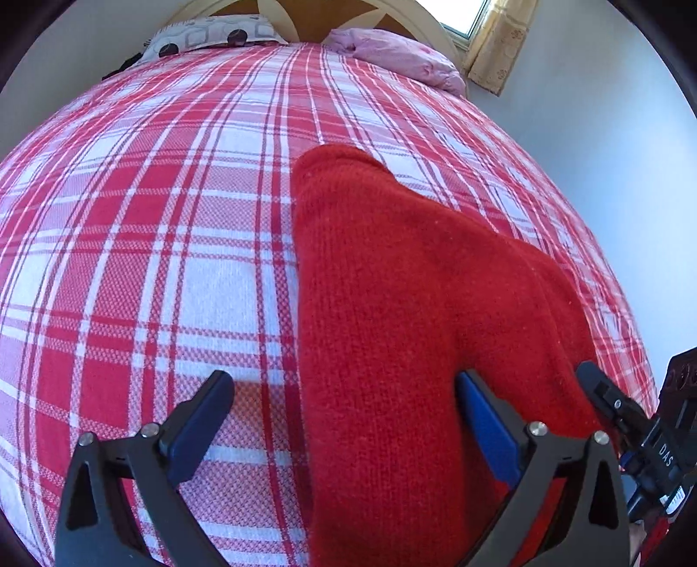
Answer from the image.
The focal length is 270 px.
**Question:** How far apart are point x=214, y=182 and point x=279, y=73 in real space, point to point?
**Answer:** Approx. 17.4 inches.

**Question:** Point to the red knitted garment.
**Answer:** x=414, y=305

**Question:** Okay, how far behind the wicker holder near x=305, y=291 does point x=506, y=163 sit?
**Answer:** This photo doesn't show any wicker holder.

